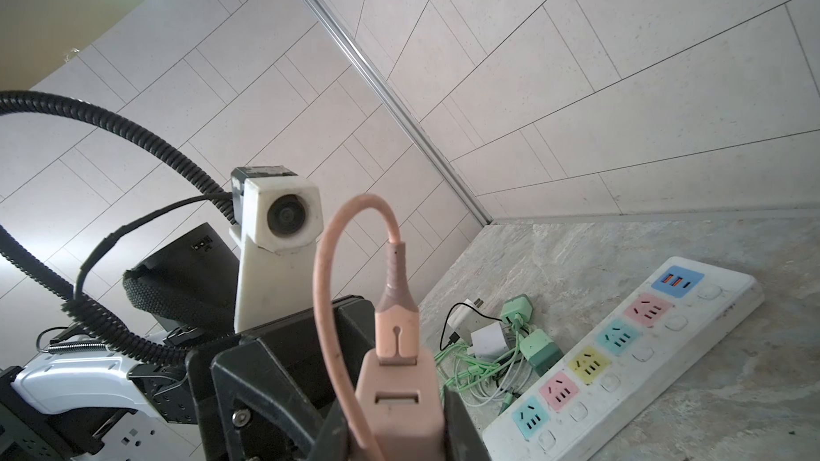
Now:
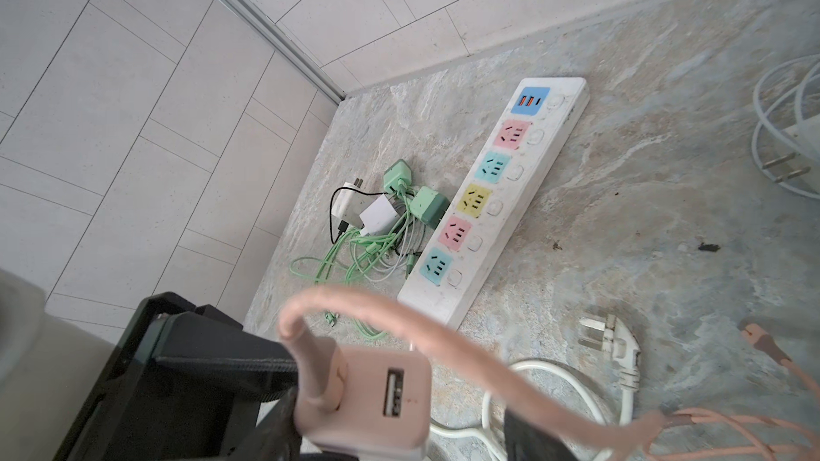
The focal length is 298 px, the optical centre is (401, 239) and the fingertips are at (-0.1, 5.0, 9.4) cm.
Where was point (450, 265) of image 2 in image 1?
[545, 424]
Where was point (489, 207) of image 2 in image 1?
[603, 380]
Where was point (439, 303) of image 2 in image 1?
out of view
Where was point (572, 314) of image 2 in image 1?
out of view
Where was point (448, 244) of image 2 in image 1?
[549, 399]
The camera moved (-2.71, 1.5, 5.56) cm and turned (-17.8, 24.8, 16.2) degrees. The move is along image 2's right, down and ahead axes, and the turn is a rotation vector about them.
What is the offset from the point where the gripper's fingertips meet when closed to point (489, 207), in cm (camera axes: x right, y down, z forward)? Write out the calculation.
Match in image 1: (603, 380)
Lens distortion: small
With the camera's turn undone = (603, 380) rotated by (17.8, -24.8, -16.2) degrees = (456, 233)
Shift in x = 456 - 489 = -33 px
Pixels from centre = 456 - 401 = 55 px
Depth = (focal length · move right - pixels from centre · move ahead) / shift = (298 · (-2.71) - 55 · 5.56) / (-33) = (-807.58 - 305.8) / (-33) = -1113.38 / (-33) = 33.7 cm
Right of the camera ≈ 10.0 cm
Down from the camera ≈ -3.3 cm
From the fingertips = (right, down, depth) - fingertips = (10.0, -3.3, 33.7) - (-0.1, 5.0, 9.4) = (10.1, -8.3, 24.3) cm
Between the fingers? no
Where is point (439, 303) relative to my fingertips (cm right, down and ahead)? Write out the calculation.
Match in image 1: out of view, so can't triangulate
Depth ≈ 32.6 cm
Right of the camera ≈ 4.2 cm
Down from the camera ≈ 6.5 cm
From the fingertips = (right, down, depth) - fingertips = (4.2, 6.5, 32.6) - (-0.1, 5.0, 9.4) = (4.3, 1.5, 23.2) cm
Between the fingers? no
